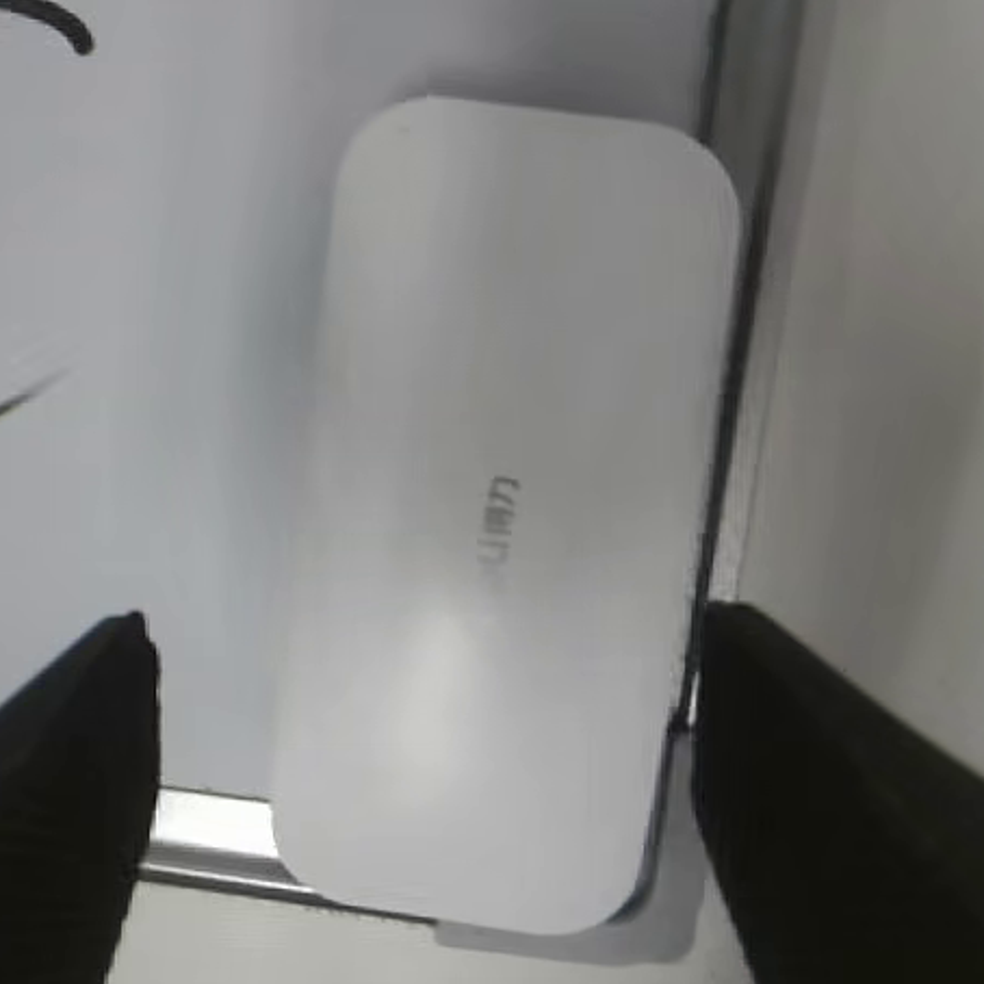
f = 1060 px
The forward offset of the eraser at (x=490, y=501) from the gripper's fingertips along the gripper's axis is 41 millimeters.
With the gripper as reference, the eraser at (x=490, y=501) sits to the right.
